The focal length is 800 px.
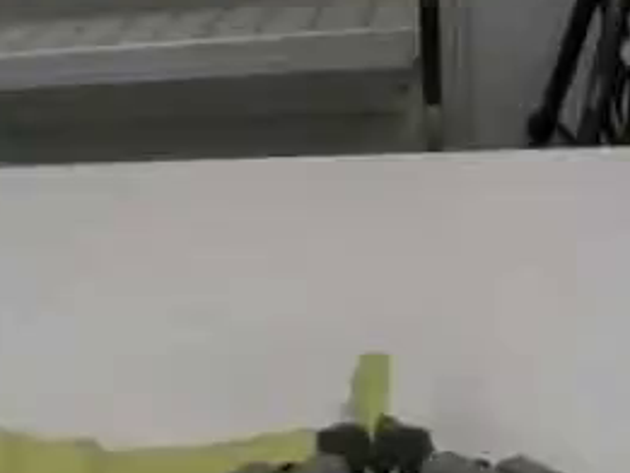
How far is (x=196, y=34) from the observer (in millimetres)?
876

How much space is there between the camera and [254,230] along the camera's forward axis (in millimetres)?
333

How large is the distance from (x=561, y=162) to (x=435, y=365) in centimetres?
15.5

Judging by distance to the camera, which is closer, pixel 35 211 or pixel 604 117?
pixel 35 211

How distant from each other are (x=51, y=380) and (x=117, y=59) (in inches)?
26.20

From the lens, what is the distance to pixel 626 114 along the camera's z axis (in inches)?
33.67

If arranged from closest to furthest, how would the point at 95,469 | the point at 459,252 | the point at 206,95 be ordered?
the point at 95,469 < the point at 459,252 < the point at 206,95

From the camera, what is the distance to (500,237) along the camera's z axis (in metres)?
0.303

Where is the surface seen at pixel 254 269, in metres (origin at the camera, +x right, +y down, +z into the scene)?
(-0.023, 0.013, 0.304)

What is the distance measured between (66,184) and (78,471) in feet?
0.678

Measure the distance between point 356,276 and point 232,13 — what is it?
720 millimetres

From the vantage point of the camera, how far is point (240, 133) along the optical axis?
1253 mm

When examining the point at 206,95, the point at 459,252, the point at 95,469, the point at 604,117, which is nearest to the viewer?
the point at 95,469

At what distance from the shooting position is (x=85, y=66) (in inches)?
34.65

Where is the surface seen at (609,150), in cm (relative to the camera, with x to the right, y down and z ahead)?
(13.5, -3.9, 36.1)

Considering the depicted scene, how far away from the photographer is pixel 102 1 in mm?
1077

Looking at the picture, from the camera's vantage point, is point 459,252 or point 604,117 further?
point 604,117

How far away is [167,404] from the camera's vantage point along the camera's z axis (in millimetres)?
240

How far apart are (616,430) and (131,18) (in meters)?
0.896

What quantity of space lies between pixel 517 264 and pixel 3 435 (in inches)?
7.04

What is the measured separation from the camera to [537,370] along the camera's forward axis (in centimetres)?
23.3

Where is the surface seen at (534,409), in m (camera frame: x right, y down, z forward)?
(0.062, 0.048, 0.219)

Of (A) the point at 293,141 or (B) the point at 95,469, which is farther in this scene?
(A) the point at 293,141
